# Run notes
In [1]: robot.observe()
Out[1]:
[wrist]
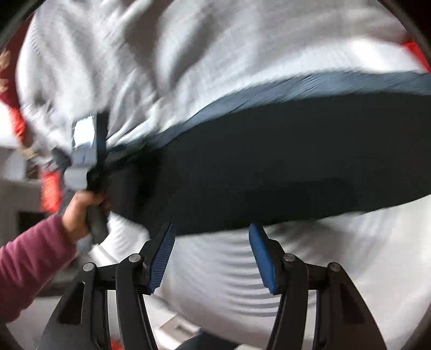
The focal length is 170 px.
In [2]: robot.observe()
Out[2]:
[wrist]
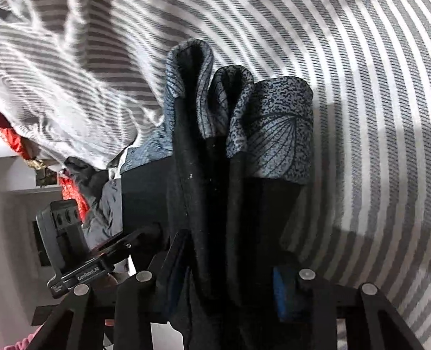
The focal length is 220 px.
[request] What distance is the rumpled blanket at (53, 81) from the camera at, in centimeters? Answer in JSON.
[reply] {"answer_cm": 30.3}
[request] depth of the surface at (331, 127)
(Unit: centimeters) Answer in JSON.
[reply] {"answer_cm": 13.8}
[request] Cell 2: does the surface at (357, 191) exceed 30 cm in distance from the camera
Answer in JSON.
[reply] {"answer": false}
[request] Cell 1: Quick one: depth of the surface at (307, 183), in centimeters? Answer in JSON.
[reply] {"answer_cm": 14.7}
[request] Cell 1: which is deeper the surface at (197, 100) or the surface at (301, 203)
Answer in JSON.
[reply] {"answer": "surface at (197, 100)"}
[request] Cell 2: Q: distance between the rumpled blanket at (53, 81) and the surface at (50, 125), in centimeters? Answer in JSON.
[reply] {"answer_cm": 31.5}
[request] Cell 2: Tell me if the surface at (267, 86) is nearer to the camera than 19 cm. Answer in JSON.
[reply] {"answer": true}
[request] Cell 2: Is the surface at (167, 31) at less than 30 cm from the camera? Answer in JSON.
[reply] {"answer": true}
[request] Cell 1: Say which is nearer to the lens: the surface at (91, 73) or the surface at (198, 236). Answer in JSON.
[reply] {"answer": "surface at (198, 236)"}
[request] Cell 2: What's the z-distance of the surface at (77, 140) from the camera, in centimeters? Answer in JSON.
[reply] {"answer_cm": 57.0}
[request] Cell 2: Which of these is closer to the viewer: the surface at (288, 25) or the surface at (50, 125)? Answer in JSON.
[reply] {"answer": "surface at (288, 25)"}
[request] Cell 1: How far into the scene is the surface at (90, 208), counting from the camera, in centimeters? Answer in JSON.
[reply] {"answer_cm": 16.9}
